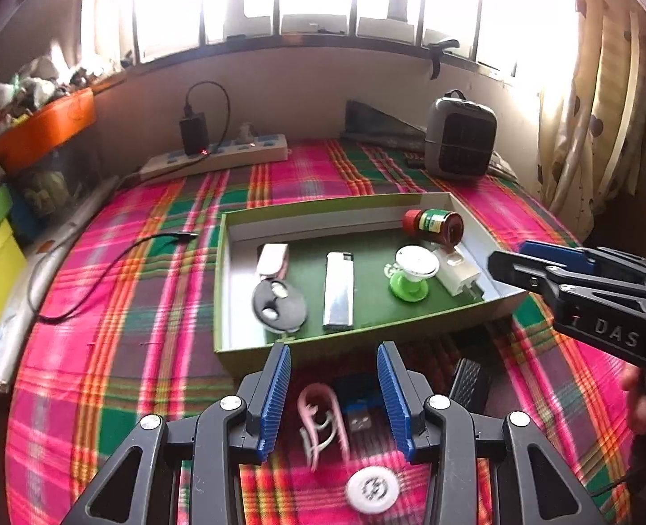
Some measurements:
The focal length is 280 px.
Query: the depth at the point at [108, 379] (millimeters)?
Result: The camera is 150 mm from the point at [108, 379].
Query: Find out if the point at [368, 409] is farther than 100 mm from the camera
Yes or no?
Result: Yes
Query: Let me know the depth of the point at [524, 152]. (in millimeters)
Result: Estimated at 551 mm.
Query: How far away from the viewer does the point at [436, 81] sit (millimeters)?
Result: Its depth is about 443 mm.
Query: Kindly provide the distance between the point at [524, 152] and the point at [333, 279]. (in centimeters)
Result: Just about 70.1 cm.
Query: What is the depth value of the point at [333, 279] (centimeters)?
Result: It's 21.4 cm away.
